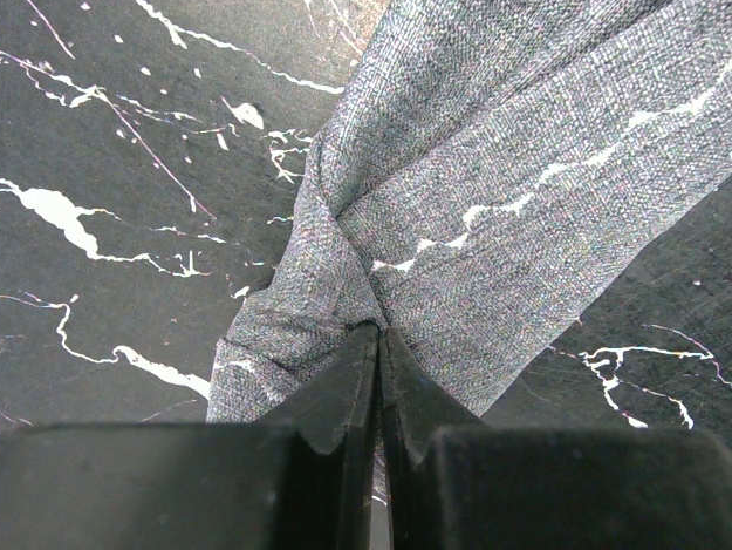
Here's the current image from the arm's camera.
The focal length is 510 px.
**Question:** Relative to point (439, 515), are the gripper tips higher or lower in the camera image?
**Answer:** higher

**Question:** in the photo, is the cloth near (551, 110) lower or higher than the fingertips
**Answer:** higher

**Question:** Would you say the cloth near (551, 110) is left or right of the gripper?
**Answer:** right

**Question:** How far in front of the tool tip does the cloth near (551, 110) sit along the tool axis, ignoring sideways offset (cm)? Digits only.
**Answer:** 2.4

